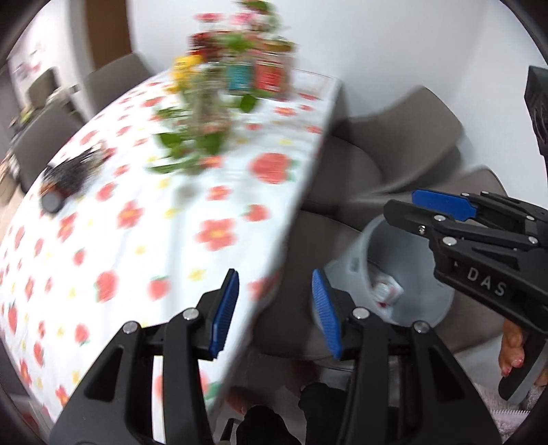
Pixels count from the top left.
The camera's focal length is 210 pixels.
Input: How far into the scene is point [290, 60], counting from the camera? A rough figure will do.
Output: 44 cm
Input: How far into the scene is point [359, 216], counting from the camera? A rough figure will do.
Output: 62 cm
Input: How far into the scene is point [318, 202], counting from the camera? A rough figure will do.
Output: 69 cm
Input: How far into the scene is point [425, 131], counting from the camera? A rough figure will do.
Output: 53 cm
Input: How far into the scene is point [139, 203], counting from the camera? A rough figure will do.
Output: 30 cm
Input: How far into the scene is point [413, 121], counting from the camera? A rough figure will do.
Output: 59 cm
